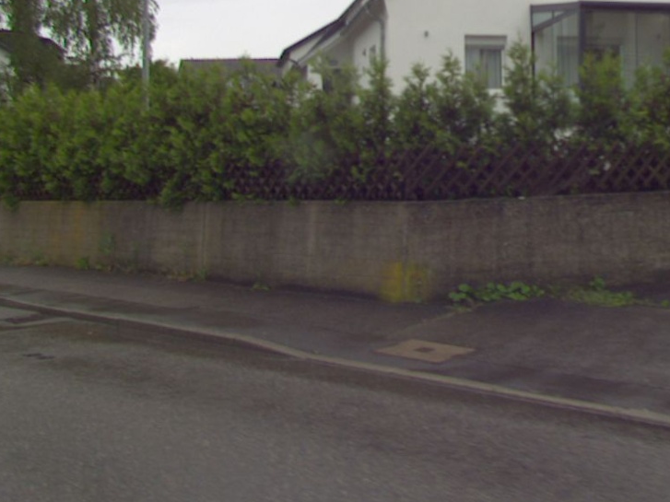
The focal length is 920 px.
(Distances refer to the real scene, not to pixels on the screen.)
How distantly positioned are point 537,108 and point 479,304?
2.21 meters

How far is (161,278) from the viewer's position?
13.0 meters

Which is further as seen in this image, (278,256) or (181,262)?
(181,262)

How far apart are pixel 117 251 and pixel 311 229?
4.28 metres

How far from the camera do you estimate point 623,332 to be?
9.91m

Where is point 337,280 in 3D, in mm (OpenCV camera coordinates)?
(52, 314, 10350)

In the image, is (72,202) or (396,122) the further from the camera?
(72,202)

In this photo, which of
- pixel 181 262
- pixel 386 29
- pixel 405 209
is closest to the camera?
pixel 405 209

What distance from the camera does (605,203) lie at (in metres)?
9.84

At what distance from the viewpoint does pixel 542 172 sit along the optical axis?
9.89 metres

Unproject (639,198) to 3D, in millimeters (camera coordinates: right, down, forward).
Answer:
(3448, -561, 10073)

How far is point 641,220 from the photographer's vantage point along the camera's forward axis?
390 inches

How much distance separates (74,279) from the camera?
14.4 m

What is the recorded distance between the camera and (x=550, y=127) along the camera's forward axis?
10.1 meters

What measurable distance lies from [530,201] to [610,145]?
117 centimetres

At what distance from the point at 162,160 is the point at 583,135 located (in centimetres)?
587

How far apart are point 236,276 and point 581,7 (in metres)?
10.4

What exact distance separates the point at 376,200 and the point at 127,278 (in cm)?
509

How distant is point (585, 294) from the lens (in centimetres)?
978

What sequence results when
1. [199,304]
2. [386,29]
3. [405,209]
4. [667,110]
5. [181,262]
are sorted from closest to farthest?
[405,209] < [667,110] < [199,304] < [181,262] < [386,29]

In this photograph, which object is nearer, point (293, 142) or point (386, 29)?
point (293, 142)

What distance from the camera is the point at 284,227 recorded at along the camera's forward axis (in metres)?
11.1

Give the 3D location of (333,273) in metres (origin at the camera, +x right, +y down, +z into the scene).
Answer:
(0.00, 0.23, 10.48)
